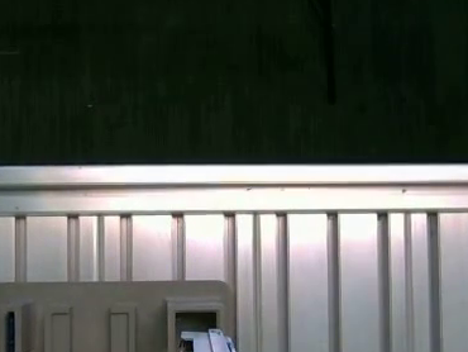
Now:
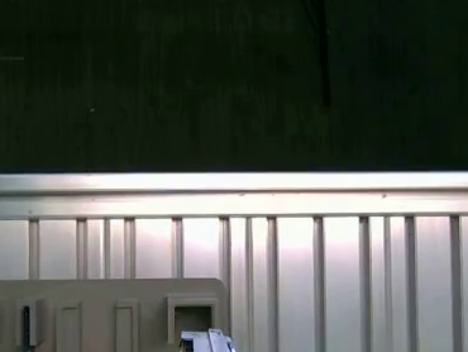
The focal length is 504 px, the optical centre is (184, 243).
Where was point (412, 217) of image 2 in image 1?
[436, 213]
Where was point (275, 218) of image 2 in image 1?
[285, 215]
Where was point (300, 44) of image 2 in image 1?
[304, 38]
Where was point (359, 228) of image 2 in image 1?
[378, 226]
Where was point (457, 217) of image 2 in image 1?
out of view
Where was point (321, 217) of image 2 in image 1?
[336, 213]
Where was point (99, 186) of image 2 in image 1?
[92, 180]
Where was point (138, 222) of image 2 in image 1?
[135, 219]
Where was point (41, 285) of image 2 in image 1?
[28, 288]
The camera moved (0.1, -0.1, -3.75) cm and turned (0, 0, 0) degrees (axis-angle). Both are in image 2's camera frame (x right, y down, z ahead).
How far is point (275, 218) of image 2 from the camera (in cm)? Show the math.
Same point in image 1: (285, 215)
Lens distortion: small
Without the rotation = (285, 215) rotated by (0, 0, 0) degrees = (285, 215)
Shift in x = 285 − 275 = 10 px
Pixels from centre = 285 − 184 = 101 px
Depth = (focal length × move right − pixels from centre × move ahead) ÷ shift = (504 × 0.1 − 101 × (-3.75)) ÷ 10 = (50.4 − (-378.75)) ÷ 10 = 429.15 ÷ 10 = 42.9 cm
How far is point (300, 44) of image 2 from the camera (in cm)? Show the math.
Same point in image 1: (304, 38)
Lens distortion: small
Without the rotation = (304, 38) rotated by (0, 0, 0) degrees = (304, 38)
Shift in y = 38 − 44 = -6 px, too small to triangulate
Estimated depth ≈ 125.3 cm
